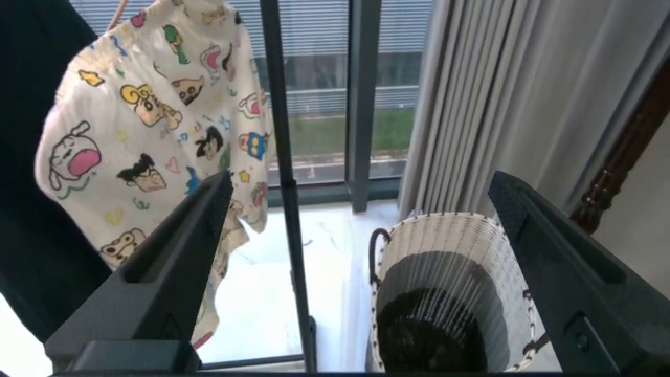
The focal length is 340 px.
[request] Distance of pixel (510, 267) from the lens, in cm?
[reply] Around 84.5cm.
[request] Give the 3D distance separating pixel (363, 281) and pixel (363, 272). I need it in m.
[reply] It comes to 0.042m.
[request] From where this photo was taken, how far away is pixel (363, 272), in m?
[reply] Depth: 1.384m.
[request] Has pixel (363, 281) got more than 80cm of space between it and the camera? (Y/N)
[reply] Y
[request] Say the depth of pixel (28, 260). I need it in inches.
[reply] Looks like 17.7in.
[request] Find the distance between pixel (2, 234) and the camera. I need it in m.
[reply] It's about 0.428m away.
